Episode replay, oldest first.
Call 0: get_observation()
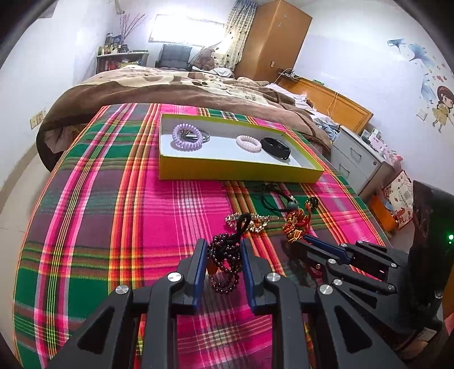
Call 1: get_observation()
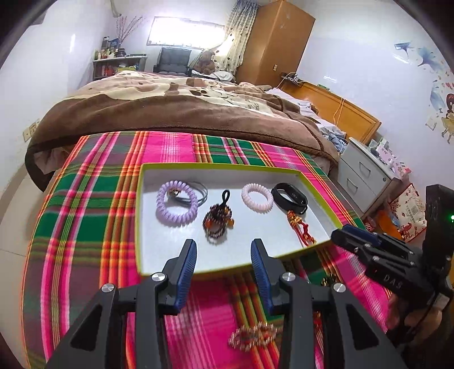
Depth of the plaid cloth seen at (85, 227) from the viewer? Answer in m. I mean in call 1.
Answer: 0.153
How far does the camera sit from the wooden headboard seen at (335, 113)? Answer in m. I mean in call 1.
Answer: 1.285
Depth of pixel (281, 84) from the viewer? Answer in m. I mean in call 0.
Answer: 1.957
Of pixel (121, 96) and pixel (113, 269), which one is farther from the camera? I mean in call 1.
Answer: pixel (121, 96)
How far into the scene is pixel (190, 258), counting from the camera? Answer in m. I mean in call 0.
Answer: 0.093
